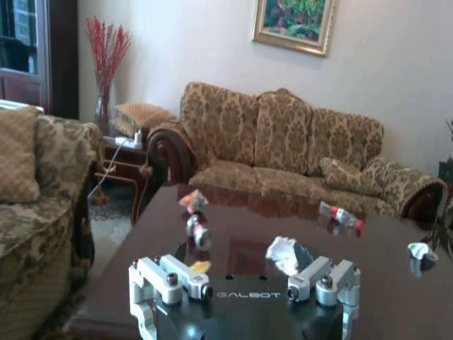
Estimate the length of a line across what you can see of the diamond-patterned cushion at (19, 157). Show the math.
Real size ≈ 37.5 cm
Endpoints: (19, 109), (19, 202)
Size in the image = 202 - 109 = 93 px
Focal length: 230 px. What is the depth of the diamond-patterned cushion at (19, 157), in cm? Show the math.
Depth = focal length · real size / size in the image = 230 · 37.5 / 93 = 92.7 cm
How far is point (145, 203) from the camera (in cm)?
182.9
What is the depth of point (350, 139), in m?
2.257
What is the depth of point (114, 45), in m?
2.288
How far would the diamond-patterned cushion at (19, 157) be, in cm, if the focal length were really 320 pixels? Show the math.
Depth = focal length · real size / size in the image = 320 · 37.5 / 93 = 129.0 cm
